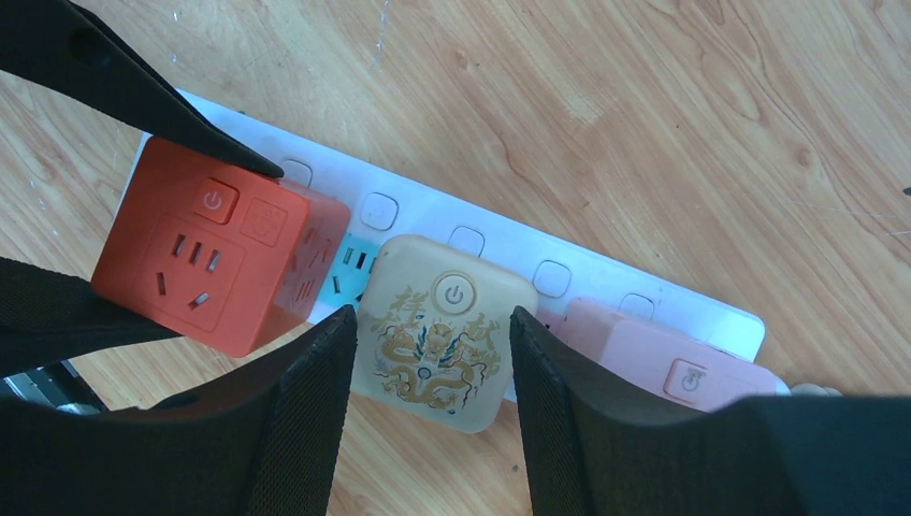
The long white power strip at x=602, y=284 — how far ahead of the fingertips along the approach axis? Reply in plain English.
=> 4.1cm in the pointing direction.
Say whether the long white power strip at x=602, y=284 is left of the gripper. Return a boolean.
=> False
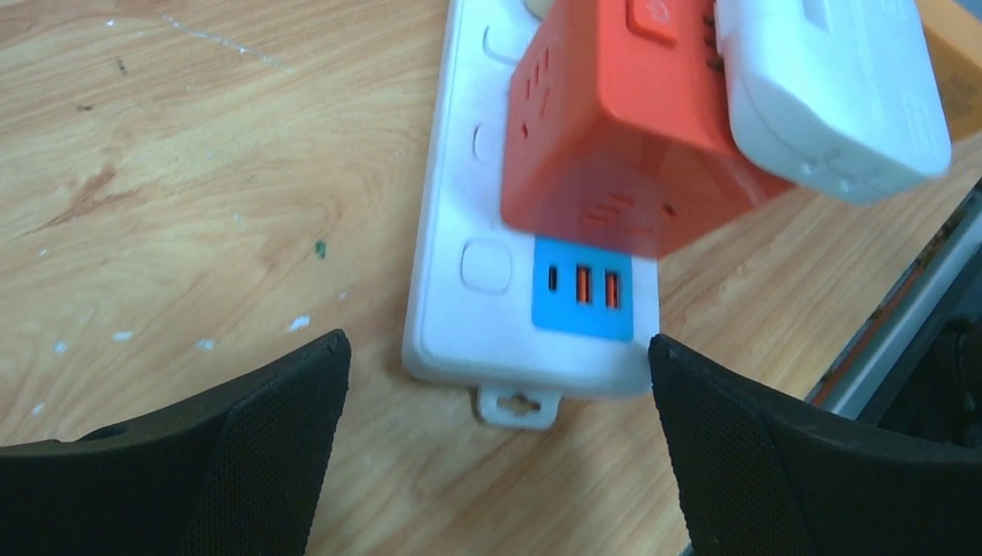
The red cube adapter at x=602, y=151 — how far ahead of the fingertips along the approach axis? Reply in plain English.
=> 1.1cm in the pointing direction.
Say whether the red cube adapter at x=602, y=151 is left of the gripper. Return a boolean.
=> False
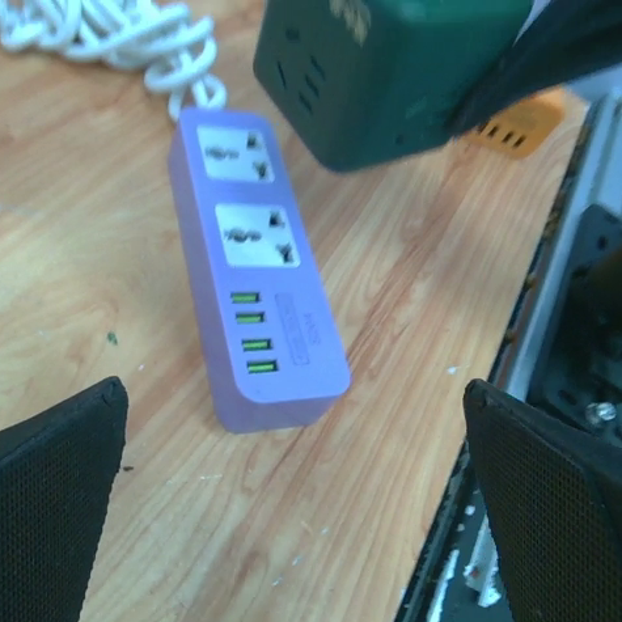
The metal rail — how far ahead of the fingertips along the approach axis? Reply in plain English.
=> 17.3cm in the pointing direction.
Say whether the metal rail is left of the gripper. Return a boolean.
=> False
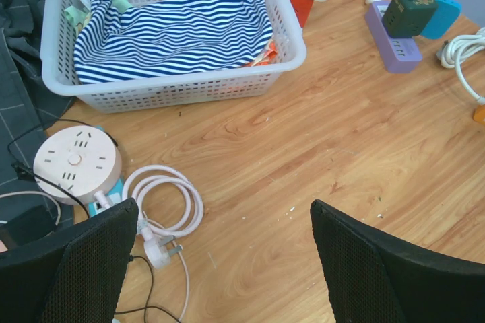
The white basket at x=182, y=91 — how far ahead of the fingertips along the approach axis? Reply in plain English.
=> 25.9cm in the pointing direction.
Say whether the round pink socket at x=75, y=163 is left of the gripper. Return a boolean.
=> True
